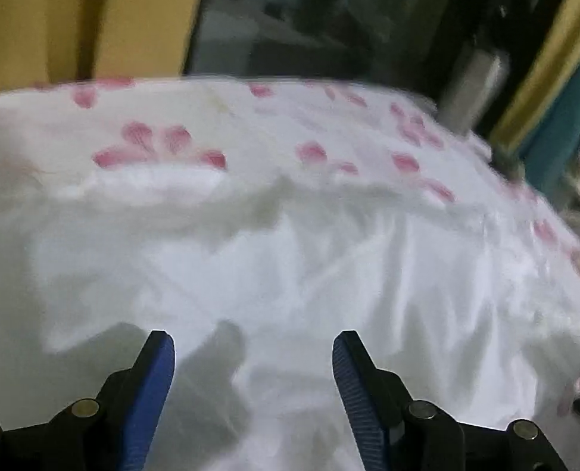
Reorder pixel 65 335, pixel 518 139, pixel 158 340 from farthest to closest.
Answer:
1. pixel 518 139
2. pixel 65 335
3. pixel 158 340

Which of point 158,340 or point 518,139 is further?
point 518,139

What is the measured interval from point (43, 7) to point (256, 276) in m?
0.284

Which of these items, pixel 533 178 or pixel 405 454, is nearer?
pixel 405 454

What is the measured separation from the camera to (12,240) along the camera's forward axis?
0.536 feet

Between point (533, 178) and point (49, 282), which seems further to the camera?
point (533, 178)

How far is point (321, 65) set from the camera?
0.778 meters

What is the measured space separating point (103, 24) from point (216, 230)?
0.764 feet

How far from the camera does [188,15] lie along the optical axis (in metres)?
0.313

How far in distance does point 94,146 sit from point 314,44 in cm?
64.8

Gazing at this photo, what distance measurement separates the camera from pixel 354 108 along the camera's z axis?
0.458 m

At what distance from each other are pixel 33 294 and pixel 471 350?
26.2 cm

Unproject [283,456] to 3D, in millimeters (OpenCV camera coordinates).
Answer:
(-1, 96, 141)

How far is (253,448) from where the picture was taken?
14.0cm

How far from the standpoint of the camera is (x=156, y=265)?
0.187 meters

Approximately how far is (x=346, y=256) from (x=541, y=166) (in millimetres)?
880

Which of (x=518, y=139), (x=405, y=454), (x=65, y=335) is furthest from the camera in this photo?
(x=518, y=139)

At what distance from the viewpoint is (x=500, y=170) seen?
0.479 meters

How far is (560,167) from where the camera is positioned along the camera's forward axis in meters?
0.790

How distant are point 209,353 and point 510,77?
100.3cm

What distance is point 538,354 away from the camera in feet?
0.788

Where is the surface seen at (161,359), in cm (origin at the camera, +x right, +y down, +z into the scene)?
(-4.0, 3.9, 10.6)

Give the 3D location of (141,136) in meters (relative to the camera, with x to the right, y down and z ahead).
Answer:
(-0.120, -0.082, 0.277)
